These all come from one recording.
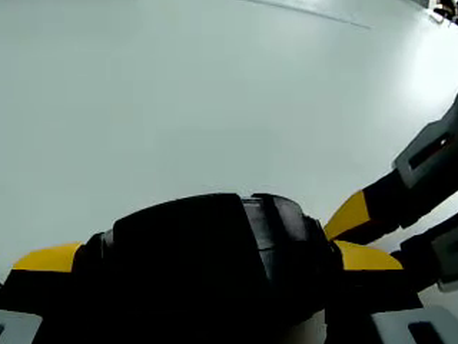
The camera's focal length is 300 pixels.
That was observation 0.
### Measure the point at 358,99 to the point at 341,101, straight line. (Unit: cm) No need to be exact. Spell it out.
Three centimetres.

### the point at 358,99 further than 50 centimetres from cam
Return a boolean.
False

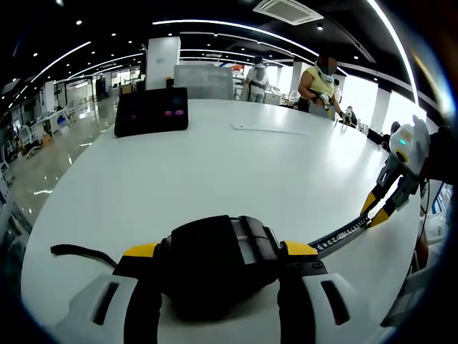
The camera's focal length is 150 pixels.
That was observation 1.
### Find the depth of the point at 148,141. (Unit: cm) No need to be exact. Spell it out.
Thirty-six centimetres.

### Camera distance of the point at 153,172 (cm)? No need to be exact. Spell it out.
Twenty-six centimetres.

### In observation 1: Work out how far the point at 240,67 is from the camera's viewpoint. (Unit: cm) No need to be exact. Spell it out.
Five hundred nineteen centimetres.

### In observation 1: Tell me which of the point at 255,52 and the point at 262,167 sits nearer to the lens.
The point at 262,167.

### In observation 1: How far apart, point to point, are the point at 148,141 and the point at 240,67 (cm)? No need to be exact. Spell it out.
Six hundred sixty-two centimetres.

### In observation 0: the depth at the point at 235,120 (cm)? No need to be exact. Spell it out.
Twenty-four centimetres.

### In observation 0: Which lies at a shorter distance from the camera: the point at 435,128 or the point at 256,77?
The point at 435,128.

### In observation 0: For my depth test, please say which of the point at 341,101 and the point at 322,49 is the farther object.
The point at 322,49.

